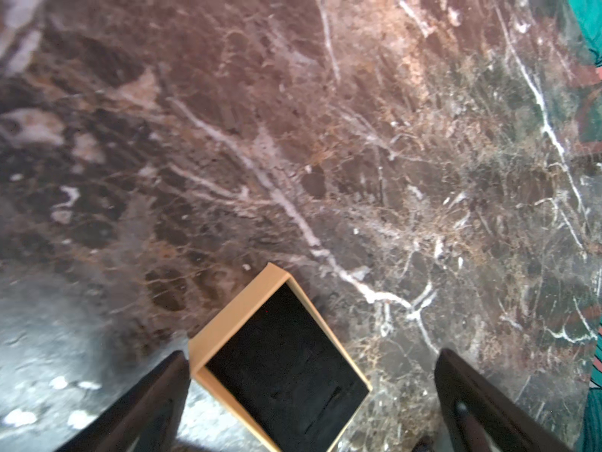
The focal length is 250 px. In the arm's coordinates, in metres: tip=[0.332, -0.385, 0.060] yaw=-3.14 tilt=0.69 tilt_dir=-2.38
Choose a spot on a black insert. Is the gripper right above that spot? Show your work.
Black insert: at (284, 371)
Going straight down, the gripper lands at: (286, 340)
Error right in the picture ≈ -0.001 m
Error up in the picture ≈ -0.013 m
Picture right, in the arm's axes = (cos(yaw), sin(yaw)) = (cos(-3.14), sin(-3.14)) = (-1.000, -0.002)
Picture up, in the arm's axes = (-sin(yaw), cos(yaw)) = (0.002, -1.000)
Move = error right · picture right + error up · picture up = -0.001 · (-1.000, -0.002) + (-0.013) · (0.002, -1.000) = (0.001, 0.013) m
Target = tip + move = (0.332, -0.385) + (0.001, 0.013) = (0.333, -0.372) m
Distance to move = √(0.001² + 0.013²) = 0.013 m
Lined up (within 0.02 m)? 0.013 < 0.02, so yes
